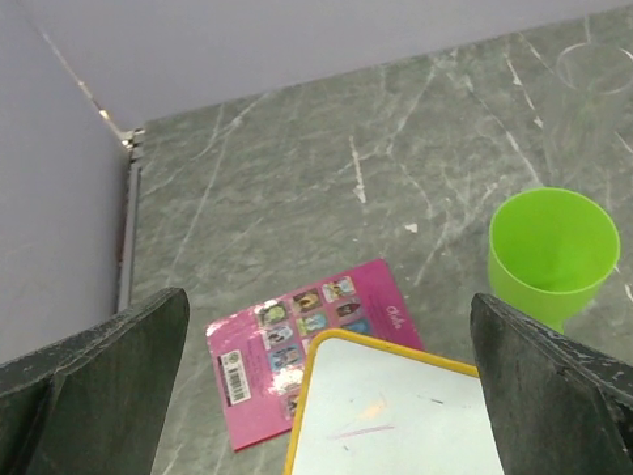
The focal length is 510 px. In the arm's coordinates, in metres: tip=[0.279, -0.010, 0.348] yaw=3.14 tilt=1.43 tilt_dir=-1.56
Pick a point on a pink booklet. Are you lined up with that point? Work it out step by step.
Pink booklet: pixel (259, 343)
Where the gripper would land if it went straight down: (392, 451)
Error right in the image ~ -0.132 m
Error up in the image ~ 0.121 m
Image right, in the arm's axes = (cos(yaw), sin(yaw)) = (cos(3.14), sin(3.14)) = (-1.000, 0.002)
Image up, in the arm's axes = (-sin(yaw), cos(yaw)) = (-0.002, -1.000)
Move = error right * image right + error up * image up = -0.132 * (-1.000, 0.002) + 0.121 * (-0.002, -1.000) = (0.132, -0.121) m
Target = tip + move = (0.279, -0.010) + (0.132, -0.121) = (0.411, -0.131) m
Length of the move = sqrt(0.132**2 + (-0.121)**2) = 0.179 m
Lined up (within 0.02 m)? 0.179 >= 0.02, so no
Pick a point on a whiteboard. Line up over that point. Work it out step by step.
Whiteboard: pixel (393, 463)
Where the gripper would land if it went straight down: (392, 451)
Error right in the image ~ -0.001 m
Error up in the image ~ -0.008 m
Image right, in the arm's axes = (cos(yaw), sin(yaw)) = (cos(3.14), sin(3.14)) = (-1.000, 0.002)
Image up, in the arm's axes = (-sin(yaw), cos(yaw)) = (-0.002, -1.000)
Move = error right * image right + error up * image up = -0.001 * (-1.000, 0.002) + (-0.008) * (-0.002, -1.000) = (0.001, 0.008) m
Target = tip + move = (0.279, -0.010) + (0.001, 0.008) = (0.280, -0.002) m
Length of the move = sqrt(0.001**2 + 0.008**2) = 0.008 m
Lined up already (within 0.02 m)? 0.008 < 0.02, so yes
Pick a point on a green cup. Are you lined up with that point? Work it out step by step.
Green cup: pixel (556, 247)
Where the gripper would land if it went straight down: (392, 451)
Error right in the image ~ 0.137 m
Error up in the image ~ 0.144 m
Image right, in the arm's axes = (cos(yaw), sin(yaw)) = (cos(3.14), sin(3.14)) = (-1.000, 0.002)
Image up, in the arm's axes = (-sin(yaw), cos(yaw)) = (-0.002, -1.000)
Move = error right * image right + error up * image up = 0.137 * (-1.000, 0.002) + 0.144 * (-0.002, -1.000) = (-0.137, -0.144) m
Target = tip + move = (0.279, -0.010) + (-0.137, -0.144) = (0.142, -0.154) m
Length of the move = sqrt((-0.137)**2 + (-0.144)**2) = 0.199 m
Lined up (within 0.02 m)? 0.199 >= 0.02, so no
